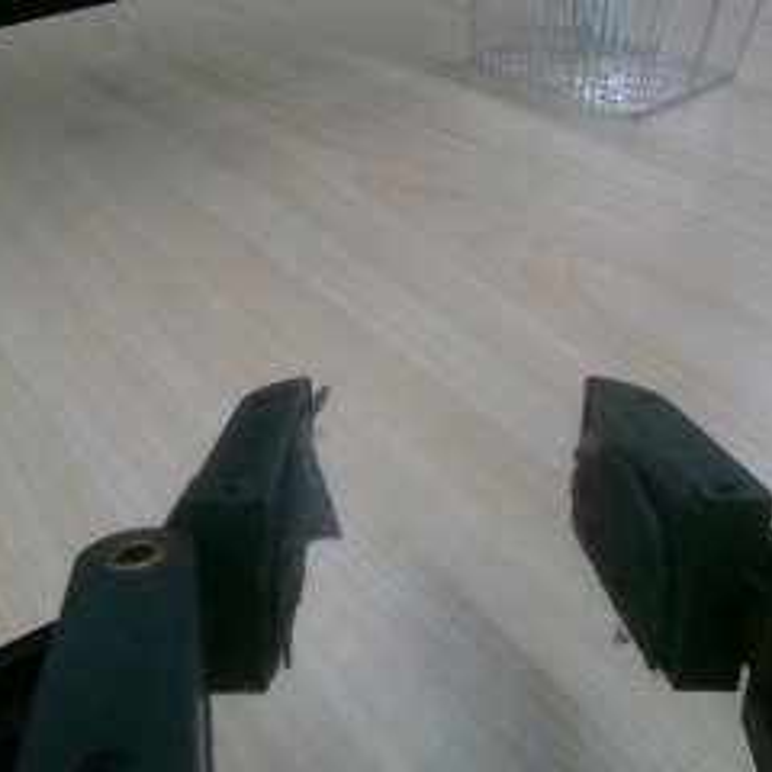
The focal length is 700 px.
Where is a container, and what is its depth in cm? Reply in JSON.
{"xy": [625, 56], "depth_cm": 27.1}
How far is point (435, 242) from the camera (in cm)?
22.4
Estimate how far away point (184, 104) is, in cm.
30.4
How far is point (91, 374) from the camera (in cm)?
18.2
